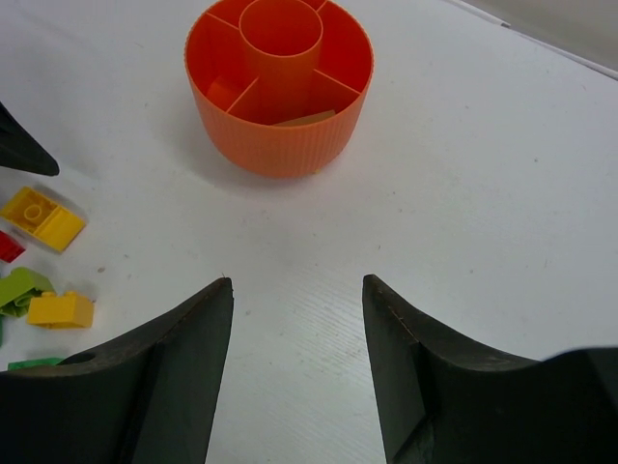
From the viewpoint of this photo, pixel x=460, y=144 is 401 millimeters away.
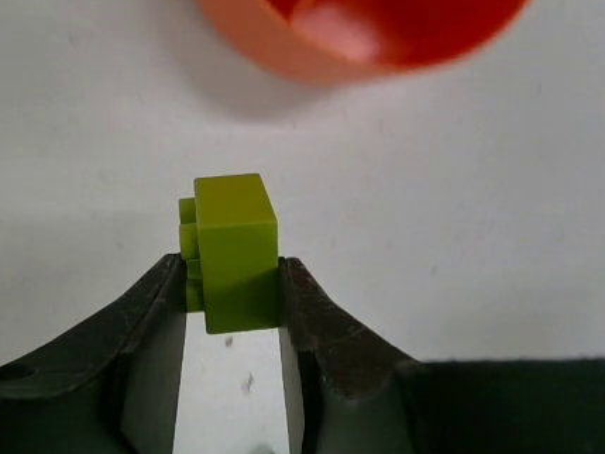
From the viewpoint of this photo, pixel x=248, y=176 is 155 millimeters away.
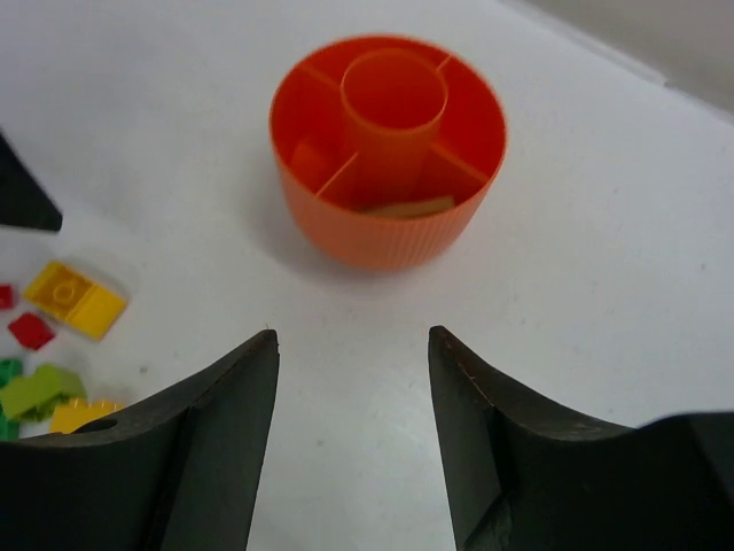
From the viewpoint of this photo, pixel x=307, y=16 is 446 millimeters away.
